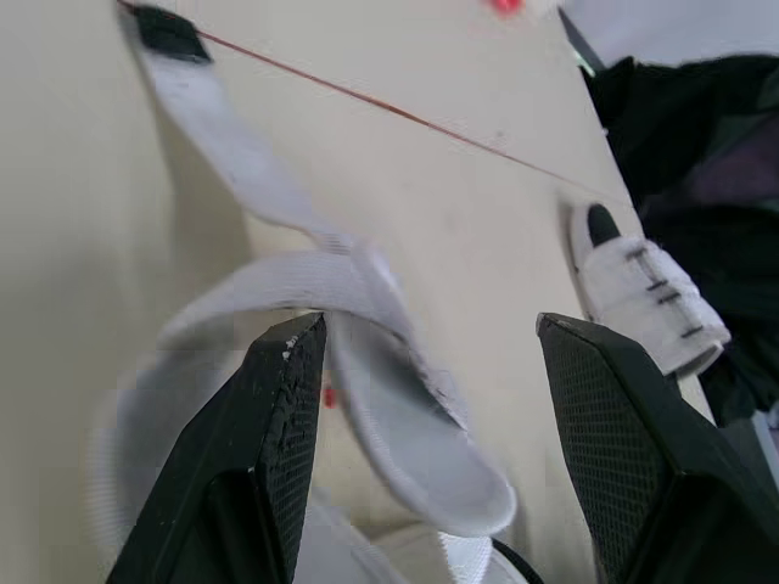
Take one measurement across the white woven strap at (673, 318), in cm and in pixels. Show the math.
Physical span ≈ 12.1 cm
Opposite edges: (589, 254), (719, 354)
Apparent span = √((719 − 589)² + (354 − 254)²) = 164 px
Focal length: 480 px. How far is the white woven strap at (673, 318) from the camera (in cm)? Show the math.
Distance from the camera = focal length × physical span / apparent span = 480 × 12.1 / 164 = 35.4 cm
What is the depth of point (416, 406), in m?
0.111
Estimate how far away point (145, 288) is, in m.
0.121
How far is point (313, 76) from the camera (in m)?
0.210
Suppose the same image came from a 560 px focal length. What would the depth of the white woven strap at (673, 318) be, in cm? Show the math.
Distance from the camera = focal length × physical span / apparent span = 560 × 12.1 / 164 = 41.3 cm
